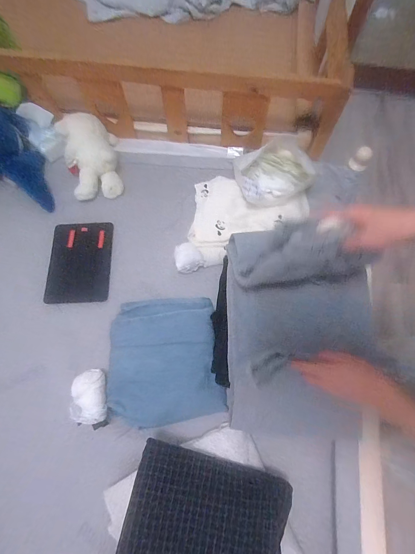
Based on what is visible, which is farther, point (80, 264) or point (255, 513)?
point (80, 264)

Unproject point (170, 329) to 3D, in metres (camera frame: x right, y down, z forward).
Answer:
(-0.091, 0.130, 0.684)

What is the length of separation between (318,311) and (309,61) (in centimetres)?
139.3

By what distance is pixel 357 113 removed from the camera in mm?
1689

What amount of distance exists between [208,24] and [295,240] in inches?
52.00

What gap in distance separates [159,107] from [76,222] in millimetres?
478

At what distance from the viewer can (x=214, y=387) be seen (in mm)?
646

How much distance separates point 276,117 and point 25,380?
100.8 centimetres

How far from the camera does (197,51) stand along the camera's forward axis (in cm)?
131.3

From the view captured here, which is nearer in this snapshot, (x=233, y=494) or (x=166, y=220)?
(x=233, y=494)

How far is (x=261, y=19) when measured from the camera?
116.7cm

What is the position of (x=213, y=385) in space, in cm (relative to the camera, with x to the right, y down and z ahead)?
(1.4, 25.3, 64.8)

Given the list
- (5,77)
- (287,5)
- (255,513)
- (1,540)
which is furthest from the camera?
(287,5)

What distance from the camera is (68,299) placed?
76.2 centimetres

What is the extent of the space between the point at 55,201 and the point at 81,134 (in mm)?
216

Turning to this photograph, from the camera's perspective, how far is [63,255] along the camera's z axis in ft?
2.584

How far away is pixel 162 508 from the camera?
0.497 m

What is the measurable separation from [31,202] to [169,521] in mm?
880

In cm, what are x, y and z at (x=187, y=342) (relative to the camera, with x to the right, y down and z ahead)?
(-4.9, 15.8, 67.5)

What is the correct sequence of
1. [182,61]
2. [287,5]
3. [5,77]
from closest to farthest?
1. [5,77]
2. [287,5]
3. [182,61]

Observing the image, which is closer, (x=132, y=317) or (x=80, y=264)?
(x=132, y=317)

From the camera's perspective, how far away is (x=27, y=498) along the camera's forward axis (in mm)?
616

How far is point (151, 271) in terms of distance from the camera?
2.533 ft
